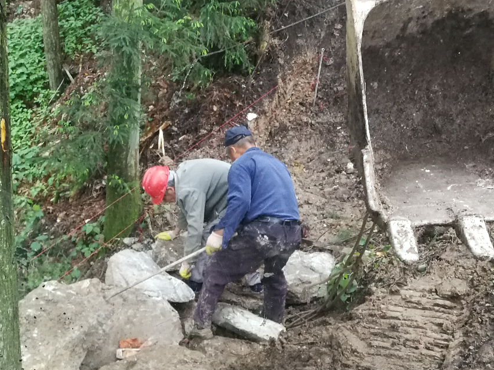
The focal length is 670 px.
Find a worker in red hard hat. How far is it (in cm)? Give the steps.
Position in the image: (194, 208)
Endpoints: (180, 165), (254, 291)
Span in the image = sqrt((254 - 180)**2 + (291 - 165)**2) = 146 px
Actual span ~ 101.2 cm
Depth = focal length * actual span / span in the image = 670 * 101.2 / 146 = 464.4 cm
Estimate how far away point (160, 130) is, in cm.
452.4
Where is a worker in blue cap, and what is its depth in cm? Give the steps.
Position in the image: (251, 229)
Endpoints: (208, 337), (250, 132)
Span in the image = sqrt((250 - 208)**2 + (337 - 132)**2) = 209 px
Actual span ~ 147.5 cm
Depth = focal length * actual span / span in the image = 670 * 147.5 / 209 = 472.8 cm
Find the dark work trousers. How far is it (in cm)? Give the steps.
Position in the image: (248, 261)
Endpoints: (193, 318), (299, 224)
Span in the image = sqrt((299 - 193)**2 + (318 - 224)**2) = 142 px
Actual span ~ 99.6 cm
Depth = focal length * actual span / span in the image = 670 * 99.6 / 142 = 469.9 cm
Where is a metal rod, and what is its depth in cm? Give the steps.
Position in the image: (158, 271)
Endpoints: (107, 298), (205, 247)
Span in the image = sqrt((205 - 107)**2 + (298 - 247)**2) = 110 px
Actual span ~ 77.6 cm
Depth = focal length * actual span / span in the image = 670 * 77.6 / 110 = 472.7 cm
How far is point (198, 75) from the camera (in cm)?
450.9
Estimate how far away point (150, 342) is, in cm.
470.9
